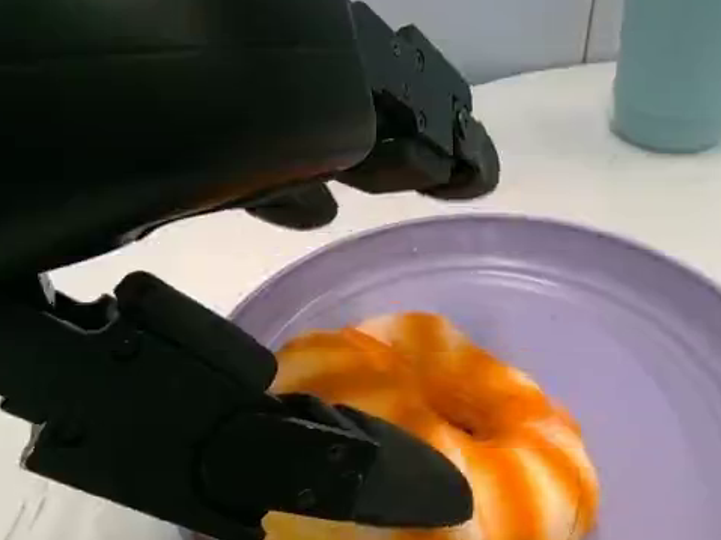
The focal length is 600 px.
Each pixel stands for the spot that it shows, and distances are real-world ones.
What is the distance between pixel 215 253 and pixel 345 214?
0.242ft

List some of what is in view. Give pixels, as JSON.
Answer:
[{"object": "plate", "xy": [693, 379]}, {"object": "bread", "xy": [483, 471]}]

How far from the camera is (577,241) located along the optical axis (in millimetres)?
244

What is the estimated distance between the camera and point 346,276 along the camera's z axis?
260 mm

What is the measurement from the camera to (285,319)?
0.801ft

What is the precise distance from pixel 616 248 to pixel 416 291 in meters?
0.083

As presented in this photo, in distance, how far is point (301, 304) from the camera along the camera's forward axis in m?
0.250

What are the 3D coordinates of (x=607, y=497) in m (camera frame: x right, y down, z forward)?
(0.075, 0.070, 0.174)

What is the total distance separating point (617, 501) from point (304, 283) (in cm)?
14.5

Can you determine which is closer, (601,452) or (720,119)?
(601,452)

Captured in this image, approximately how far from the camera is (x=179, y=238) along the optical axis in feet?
1.078

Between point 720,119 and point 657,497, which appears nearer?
point 657,497

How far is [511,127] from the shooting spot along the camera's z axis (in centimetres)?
38.8

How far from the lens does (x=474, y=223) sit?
0.262 m

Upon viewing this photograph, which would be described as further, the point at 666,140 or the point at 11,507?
the point at 666,140

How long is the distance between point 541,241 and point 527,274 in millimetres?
15

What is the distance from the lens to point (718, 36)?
0.296 meters

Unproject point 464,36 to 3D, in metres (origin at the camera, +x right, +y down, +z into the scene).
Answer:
(0.072, -0.162, 0.418)
